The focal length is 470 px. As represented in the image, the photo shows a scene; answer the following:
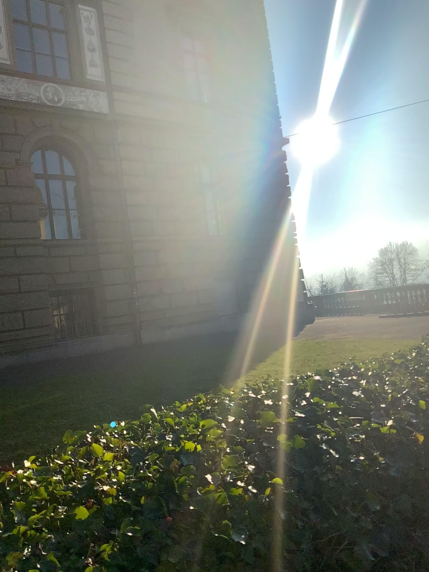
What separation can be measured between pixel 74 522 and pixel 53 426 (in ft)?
11.8

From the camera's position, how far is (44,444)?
385 cm

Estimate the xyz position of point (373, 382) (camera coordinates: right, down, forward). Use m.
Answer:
(0.67, 0.43, 2.00)

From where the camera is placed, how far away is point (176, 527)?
1.06m

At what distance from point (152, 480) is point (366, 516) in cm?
56

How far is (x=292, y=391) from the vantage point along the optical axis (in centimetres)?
194

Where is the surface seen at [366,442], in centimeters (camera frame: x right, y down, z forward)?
(48, 51, 148)

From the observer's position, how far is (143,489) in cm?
117

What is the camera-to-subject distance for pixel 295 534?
46.1 inches

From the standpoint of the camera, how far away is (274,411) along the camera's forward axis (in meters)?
1.70

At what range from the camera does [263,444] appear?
147 centimetres

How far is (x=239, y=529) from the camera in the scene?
1098 mm

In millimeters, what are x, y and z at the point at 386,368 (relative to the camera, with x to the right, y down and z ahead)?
(784, 402, 2143)

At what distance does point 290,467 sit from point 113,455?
20.3 inches

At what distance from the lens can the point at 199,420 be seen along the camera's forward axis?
168 centimetres
